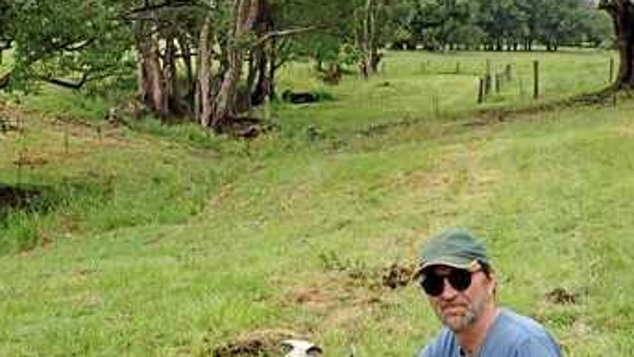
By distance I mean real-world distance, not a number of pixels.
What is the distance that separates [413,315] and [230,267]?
2.81 m

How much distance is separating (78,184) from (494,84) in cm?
2787

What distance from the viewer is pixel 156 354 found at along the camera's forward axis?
624cm

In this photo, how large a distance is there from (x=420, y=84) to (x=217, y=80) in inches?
681

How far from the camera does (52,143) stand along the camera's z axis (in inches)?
830

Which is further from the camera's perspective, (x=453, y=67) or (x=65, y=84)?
(x=453, y=67)

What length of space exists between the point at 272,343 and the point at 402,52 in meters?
73.0

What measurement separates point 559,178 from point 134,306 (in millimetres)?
7030

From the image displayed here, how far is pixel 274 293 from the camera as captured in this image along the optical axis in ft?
24.8

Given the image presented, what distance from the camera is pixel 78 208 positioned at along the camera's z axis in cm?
1497

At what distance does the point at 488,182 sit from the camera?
12812 millimetres

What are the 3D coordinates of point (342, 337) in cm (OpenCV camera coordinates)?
(20, 117, 629)

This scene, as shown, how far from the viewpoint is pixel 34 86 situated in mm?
15275

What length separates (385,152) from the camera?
18008 millimetres

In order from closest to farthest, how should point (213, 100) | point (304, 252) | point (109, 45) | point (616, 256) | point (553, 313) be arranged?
point (553, 313)
point (616, 256)
point (304, 252)
point (109, 45)
point (213, 100)

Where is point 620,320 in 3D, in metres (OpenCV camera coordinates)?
(2.24, 1.05, 6.19)

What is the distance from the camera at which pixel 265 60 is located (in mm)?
33137

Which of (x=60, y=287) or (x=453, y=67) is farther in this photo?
(x=453, y=67)

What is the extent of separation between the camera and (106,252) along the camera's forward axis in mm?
11533

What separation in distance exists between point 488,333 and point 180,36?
23.7 m

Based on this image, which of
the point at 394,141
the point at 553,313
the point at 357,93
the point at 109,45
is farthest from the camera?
the point at 357,93

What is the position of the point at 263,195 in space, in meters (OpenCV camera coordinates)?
(-0.96, 0.29, 15.26)

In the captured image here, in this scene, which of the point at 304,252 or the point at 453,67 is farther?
the point at 453,67
